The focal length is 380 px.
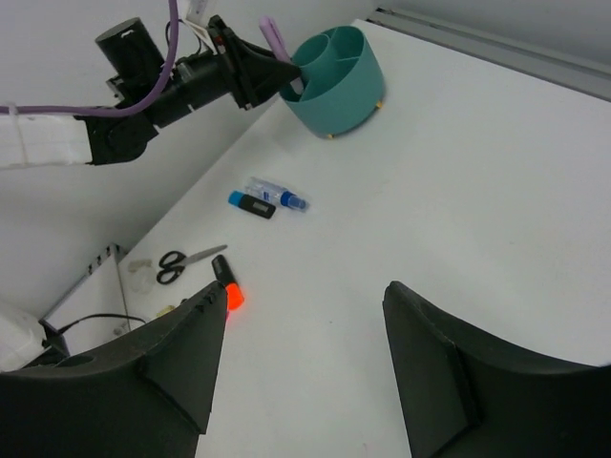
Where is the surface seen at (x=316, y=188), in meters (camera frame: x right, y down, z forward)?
(0.010, -0.066, 0.569)

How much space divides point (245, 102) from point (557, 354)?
0.438 m

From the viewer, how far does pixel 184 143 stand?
80.0cm

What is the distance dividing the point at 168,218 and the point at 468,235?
57.3 cm

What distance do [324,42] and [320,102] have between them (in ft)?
0.311

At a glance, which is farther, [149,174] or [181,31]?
[149,174]

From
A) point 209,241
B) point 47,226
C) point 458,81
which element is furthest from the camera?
point 47,226

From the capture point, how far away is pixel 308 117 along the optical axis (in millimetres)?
564

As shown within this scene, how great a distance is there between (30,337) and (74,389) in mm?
532

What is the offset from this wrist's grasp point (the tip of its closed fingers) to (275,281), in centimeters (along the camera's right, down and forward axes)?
(-4.7, 4.6, 37.9)

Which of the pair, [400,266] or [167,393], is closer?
[167,393]

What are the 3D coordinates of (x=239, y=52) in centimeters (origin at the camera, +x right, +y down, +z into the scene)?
(-8.4, -21.2, 44.3)

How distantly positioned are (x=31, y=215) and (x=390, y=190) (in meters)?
0.698

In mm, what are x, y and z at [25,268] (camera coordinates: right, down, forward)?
(-603, 78, 786)

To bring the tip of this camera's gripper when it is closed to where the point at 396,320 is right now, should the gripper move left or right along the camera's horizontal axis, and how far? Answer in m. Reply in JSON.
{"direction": "right", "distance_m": 0.031}

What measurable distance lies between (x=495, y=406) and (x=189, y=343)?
7.4 centimetres

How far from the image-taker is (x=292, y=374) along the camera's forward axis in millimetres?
447

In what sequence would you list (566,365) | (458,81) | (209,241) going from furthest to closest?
1. (209,241)
2. (458,81)
3. (566,365)

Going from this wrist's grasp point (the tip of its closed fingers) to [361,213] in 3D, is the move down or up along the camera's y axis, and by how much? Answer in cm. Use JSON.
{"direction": "up", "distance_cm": 4.8}

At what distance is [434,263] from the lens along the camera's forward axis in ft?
1.363

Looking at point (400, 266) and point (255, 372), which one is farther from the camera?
point (255, 372)

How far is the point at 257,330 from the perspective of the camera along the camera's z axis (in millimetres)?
505

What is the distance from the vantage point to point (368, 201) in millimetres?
505

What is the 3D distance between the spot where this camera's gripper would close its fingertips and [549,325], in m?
0.289

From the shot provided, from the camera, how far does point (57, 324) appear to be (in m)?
0.792

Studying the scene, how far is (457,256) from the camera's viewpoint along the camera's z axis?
405mm

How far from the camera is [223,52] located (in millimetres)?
433
